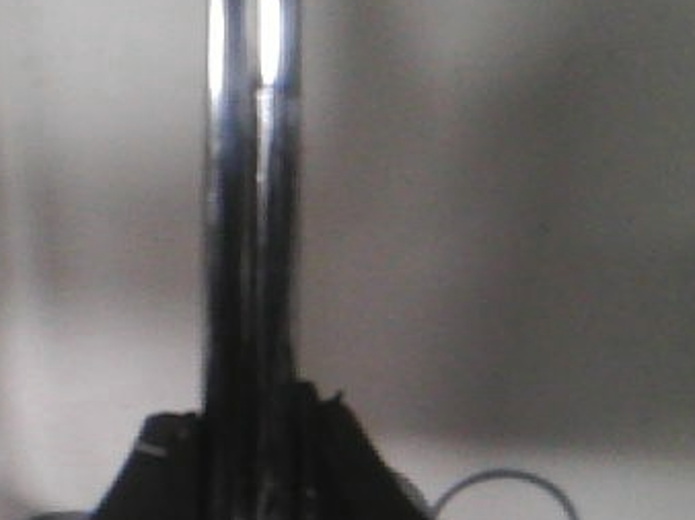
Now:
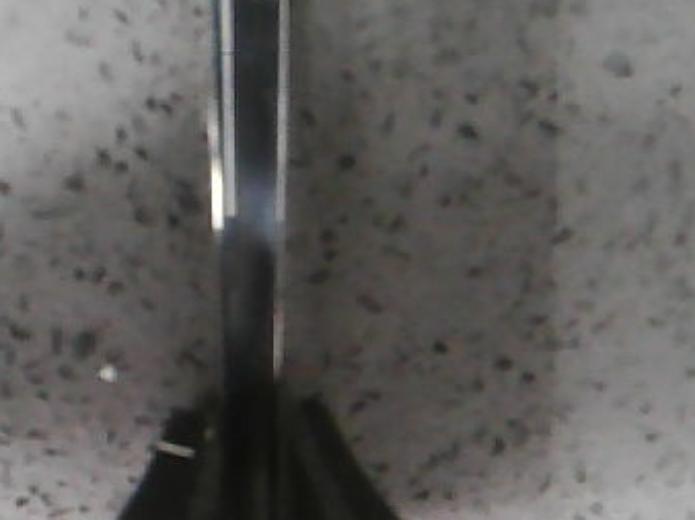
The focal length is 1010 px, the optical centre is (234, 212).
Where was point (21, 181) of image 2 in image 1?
out of view
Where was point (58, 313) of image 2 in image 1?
out of view
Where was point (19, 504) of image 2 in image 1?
out of view
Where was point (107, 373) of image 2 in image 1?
out of view
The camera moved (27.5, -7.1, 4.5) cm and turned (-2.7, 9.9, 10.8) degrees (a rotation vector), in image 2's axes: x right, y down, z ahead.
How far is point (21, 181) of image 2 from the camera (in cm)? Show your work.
In image 1: out of view, so can't triangulate
Estimated depth ≈ 11.1 cm
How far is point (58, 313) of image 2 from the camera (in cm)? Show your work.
In image 1: out of view, so can't triangulate
Estimated depth ≈ 11.7 cm
